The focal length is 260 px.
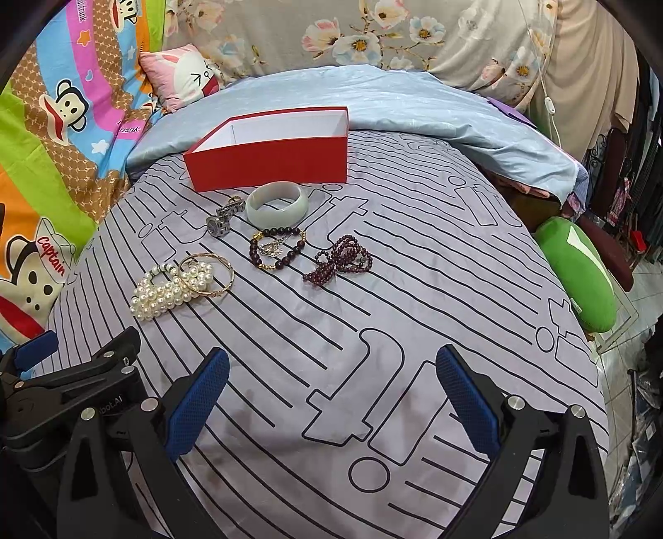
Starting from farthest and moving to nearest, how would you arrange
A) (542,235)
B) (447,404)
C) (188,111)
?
1. (188,111)
2. (542,235)
3. (447,404)

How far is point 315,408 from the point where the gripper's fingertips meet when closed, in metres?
0.06

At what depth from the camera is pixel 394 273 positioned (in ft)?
0.74

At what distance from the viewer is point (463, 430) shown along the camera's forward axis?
13.6cm

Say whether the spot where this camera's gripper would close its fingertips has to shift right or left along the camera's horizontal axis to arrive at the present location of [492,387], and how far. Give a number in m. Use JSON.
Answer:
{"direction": "right", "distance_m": 0.057}

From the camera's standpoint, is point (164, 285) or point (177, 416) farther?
point (164, 285)

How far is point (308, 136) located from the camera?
432 millimetres

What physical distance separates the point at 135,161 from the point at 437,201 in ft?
2.21

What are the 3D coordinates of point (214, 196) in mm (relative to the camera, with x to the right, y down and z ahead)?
(-166, -116, 321)

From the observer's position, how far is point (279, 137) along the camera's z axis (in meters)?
0.43

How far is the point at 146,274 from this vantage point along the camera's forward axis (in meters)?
0.23

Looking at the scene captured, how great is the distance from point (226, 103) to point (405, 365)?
0.87 metres

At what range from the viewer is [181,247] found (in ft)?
0.85

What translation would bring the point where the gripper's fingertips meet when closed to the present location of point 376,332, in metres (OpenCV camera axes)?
(0.032, 0.004, 0.061)

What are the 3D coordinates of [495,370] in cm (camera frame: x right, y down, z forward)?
(12.6, 7.1, 16.1)

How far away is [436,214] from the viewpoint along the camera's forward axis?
271 mm

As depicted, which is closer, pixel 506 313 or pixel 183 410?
pixel 183 410

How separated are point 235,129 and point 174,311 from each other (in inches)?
15.35

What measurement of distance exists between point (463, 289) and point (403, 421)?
0.13 metres

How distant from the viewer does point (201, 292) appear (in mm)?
200

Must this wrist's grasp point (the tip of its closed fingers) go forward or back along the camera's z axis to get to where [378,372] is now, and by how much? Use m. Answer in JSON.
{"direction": "forward", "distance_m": 0.040}

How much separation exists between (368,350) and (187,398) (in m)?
0.13

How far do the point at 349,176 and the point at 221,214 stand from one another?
178 mm

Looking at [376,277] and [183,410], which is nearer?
[183,410]

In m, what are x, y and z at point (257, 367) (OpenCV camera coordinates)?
(-0.055, 0.064, 0.175)

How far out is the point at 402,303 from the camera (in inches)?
8.10

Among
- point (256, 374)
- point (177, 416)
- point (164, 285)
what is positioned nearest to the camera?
point (177, 416)
